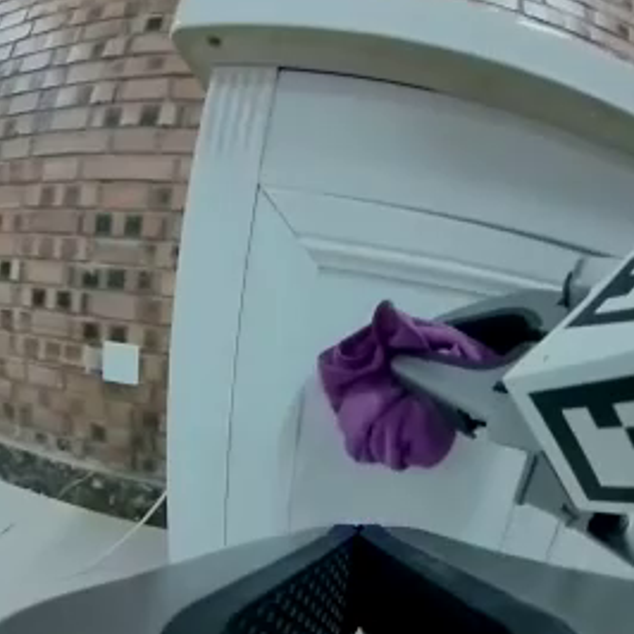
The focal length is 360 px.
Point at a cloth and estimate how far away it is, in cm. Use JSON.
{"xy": [389, 387], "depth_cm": 22.7}
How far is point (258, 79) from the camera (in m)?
0.218
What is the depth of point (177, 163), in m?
0.649
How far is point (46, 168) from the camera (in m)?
0.635
